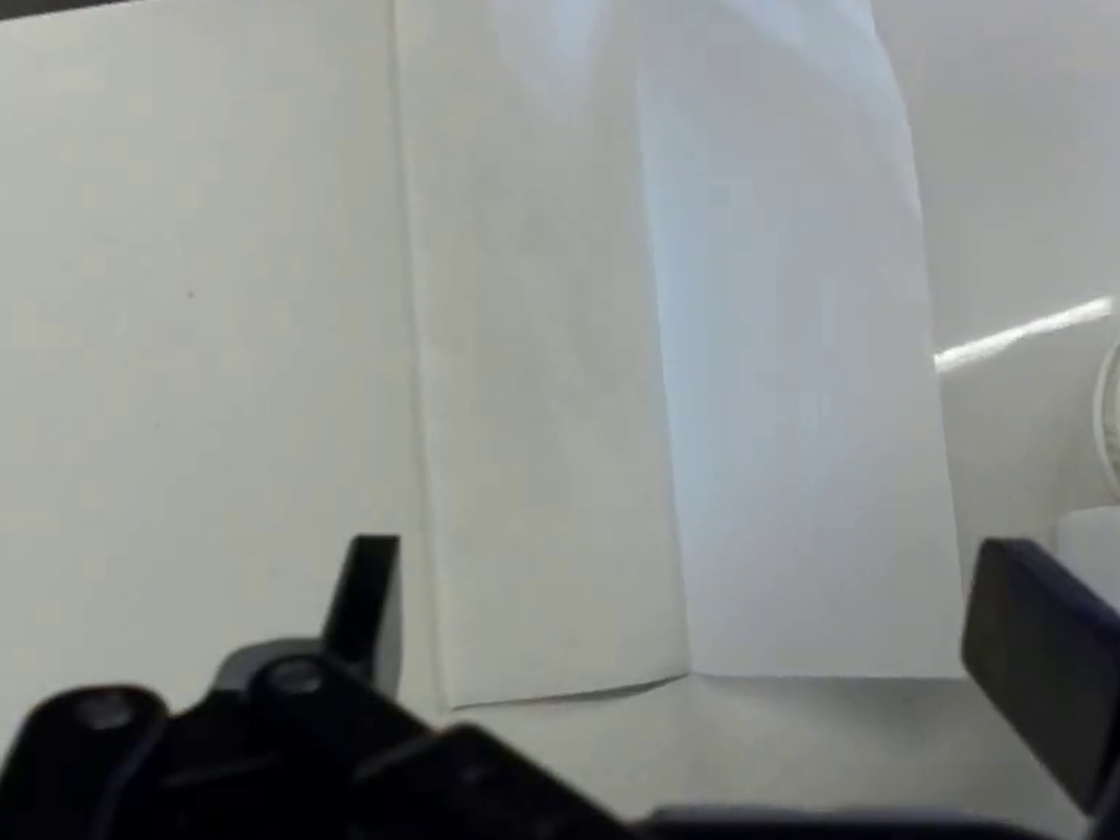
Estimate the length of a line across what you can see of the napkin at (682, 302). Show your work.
Physical span: about 15.1 cm
Endpoints: (416, 322), (926, 285)
Apparent span = sqrt((926 - 416)^2 + (322 - 285)^2) = 511 px
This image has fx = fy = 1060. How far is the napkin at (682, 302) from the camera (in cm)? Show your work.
Depth = focal length * physical span / apparent span = 1060 * 15.1 / 511 = 31.3 cm
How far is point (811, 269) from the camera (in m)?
0.335
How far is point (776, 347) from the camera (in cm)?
33.5
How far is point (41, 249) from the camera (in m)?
0.279
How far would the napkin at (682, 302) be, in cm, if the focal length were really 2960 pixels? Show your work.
Depth = focal length * physical span / apparent span = 2960 * 15.1 / 511 = 87.5 cm
